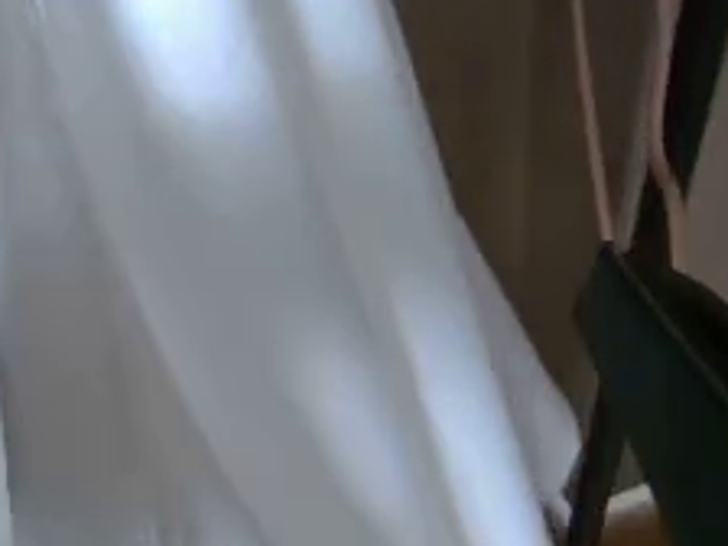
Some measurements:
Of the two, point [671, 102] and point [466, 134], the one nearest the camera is point [671, 102].
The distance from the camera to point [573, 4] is 85.5 centimeters.
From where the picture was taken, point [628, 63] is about 85.0 centimeters away.
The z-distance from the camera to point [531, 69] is 91.9 centimeters.
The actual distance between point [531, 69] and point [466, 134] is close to 8.1 centimeters.
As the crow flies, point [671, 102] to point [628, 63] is 37.4 centimeters.
